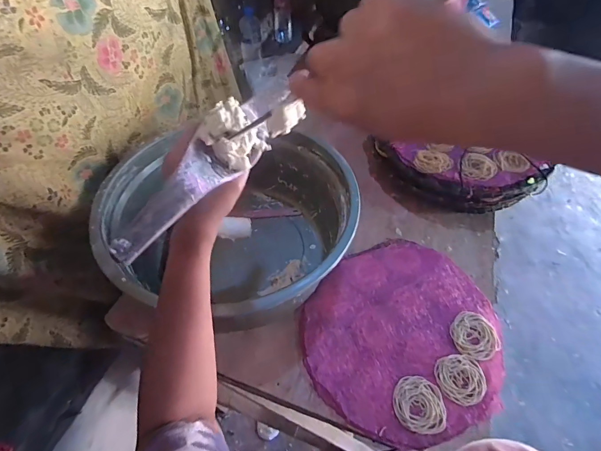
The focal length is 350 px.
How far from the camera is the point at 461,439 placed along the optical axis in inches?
20.13

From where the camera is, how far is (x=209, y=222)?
0.393m

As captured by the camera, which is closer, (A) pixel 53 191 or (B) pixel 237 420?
(A) pixel 53 191

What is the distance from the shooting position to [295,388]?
55.6 cm

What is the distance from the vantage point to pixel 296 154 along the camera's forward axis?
711mm

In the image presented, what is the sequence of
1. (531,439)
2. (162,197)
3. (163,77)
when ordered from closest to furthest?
(162,197)
(163,77)
(531,439)

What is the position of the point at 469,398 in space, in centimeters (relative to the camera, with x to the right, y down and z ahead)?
(26.2, 26.8, 53.7)

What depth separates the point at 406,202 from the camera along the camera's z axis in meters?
0.809

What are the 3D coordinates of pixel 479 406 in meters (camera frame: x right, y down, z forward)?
(0.275, 0.277, 0.532)

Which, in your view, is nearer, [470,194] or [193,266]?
[193,266]

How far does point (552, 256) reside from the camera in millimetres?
1826

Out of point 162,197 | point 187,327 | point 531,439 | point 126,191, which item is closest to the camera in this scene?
point 162,197

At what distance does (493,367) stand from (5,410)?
85.7cm

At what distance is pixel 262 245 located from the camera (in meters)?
0.726

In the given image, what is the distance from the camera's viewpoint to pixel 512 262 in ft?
5.796

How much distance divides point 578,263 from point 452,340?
1.681 m

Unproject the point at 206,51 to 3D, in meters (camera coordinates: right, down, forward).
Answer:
(-0.224, -0.417, 0.837)

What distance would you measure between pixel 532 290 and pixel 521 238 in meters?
0.280

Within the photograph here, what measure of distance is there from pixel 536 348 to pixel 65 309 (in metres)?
1.772

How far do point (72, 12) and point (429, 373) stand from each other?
74.4 centimetres

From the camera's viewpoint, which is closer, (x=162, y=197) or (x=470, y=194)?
(x=162, y=197)

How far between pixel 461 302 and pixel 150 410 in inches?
20.77

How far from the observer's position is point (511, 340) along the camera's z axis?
1.549m
